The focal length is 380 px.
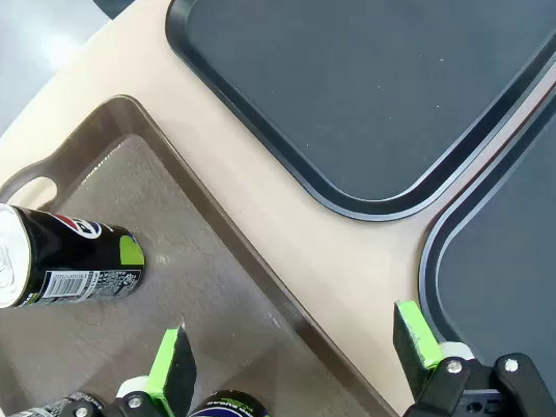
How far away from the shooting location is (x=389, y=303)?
0.765 feet

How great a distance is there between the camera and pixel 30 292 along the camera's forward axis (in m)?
0.147

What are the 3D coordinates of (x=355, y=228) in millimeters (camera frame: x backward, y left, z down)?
(-242, -50, 13)

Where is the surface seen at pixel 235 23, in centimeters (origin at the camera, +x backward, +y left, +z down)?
(-27.2, 3.3, -14.6)

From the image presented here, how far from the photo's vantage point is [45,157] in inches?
11.31

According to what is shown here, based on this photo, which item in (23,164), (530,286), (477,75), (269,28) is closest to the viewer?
(530,286)

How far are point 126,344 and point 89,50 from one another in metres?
0.257

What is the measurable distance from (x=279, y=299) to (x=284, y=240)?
0.128 feet

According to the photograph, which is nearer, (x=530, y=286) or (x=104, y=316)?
(x=530, y=286)

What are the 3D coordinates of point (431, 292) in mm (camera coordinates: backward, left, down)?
(-228, -100, 54)

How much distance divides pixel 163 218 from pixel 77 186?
86mm

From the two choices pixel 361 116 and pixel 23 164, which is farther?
pixel 23 164

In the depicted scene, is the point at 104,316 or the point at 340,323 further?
the point at 104,316

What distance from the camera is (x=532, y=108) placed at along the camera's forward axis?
231 millimetres

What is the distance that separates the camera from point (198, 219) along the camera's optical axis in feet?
0.839

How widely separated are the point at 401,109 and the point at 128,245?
0.208 meters

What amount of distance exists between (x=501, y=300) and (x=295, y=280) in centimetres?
14.4

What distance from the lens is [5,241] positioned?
14.6cm

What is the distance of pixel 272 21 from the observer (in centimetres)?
26.7

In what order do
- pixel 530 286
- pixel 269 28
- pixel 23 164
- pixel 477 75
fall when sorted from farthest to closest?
1. pixel 23 164
2. pixel 269 28
3. pixel 477 75
4. pixel 530 286

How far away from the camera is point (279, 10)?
0.267m

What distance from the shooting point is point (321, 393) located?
0.752ft

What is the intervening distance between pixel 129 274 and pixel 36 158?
159mm
